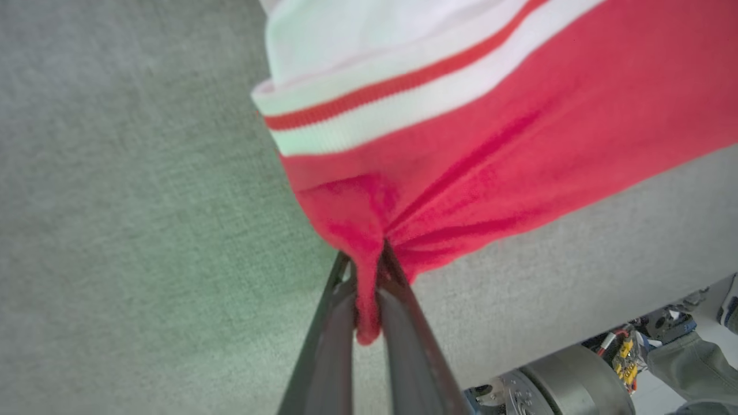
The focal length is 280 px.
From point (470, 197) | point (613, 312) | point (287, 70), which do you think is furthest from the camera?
point (613, 312)

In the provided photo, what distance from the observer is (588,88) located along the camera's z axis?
3.74 inches

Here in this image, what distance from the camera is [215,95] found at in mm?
87

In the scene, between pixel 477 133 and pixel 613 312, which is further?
pixel 613 312

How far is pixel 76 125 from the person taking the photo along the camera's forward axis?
84 mm

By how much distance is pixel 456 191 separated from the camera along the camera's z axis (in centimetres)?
10.0

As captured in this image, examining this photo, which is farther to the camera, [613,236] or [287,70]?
[613,236]

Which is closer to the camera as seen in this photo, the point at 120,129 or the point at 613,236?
the point at 120,129

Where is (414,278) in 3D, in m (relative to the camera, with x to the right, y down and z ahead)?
(0.022, 0.035, 0.123)

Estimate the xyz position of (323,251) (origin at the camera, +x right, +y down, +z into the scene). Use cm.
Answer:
(-1.6, 2.1, 10.9)

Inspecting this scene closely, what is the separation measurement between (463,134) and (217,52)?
0.264 feet

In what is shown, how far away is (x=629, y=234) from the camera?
0.137 metres

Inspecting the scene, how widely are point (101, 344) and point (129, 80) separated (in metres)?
0.100

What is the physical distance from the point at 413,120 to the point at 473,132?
2.2cm

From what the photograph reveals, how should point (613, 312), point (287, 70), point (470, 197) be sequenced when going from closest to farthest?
point (287, 70)
point (470, 197)
point (613, 312)

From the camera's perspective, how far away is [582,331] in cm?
16.1

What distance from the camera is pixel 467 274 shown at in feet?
0.424

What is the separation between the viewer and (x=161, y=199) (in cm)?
9.3

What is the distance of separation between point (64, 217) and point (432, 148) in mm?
124

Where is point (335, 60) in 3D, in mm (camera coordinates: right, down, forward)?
(-8, -38, 76)

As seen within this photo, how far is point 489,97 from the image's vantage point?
8.8 cm

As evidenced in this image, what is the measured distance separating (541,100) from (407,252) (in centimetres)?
7.1

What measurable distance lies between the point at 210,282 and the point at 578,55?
0.151m
